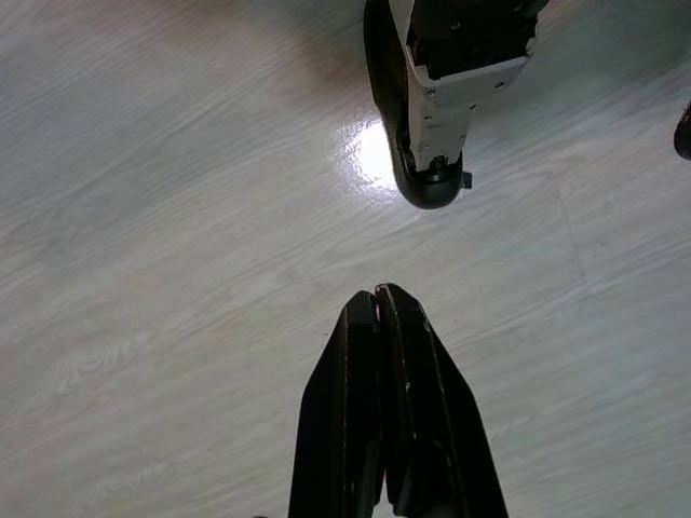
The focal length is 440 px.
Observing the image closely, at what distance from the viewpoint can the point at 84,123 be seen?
0.400 m

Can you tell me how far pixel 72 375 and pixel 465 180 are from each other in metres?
0.502

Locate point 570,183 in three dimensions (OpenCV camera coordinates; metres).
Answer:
(0.224, -0.074, 0.434)

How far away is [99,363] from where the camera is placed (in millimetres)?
513

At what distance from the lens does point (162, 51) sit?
0.377 m

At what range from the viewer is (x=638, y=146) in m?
0.419

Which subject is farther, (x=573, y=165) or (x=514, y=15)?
(x=573, y=165)

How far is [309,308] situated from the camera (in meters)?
0.489

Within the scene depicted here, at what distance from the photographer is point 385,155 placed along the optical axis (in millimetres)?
425

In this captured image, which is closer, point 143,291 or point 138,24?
point 138,24

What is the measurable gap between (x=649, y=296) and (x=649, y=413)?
17.7 centimetres

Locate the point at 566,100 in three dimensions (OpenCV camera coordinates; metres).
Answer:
(0.203, -0.145, 0.401)

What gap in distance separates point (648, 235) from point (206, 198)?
459 millimetres

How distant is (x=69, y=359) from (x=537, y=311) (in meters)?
0.543

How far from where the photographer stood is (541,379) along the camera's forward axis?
1.739 feet

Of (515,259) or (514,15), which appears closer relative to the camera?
(514,15)

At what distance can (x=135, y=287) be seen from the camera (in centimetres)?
47.3

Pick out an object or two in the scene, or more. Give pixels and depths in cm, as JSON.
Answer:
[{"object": "pale wood floor", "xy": [162, 215], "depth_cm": 44.1}]
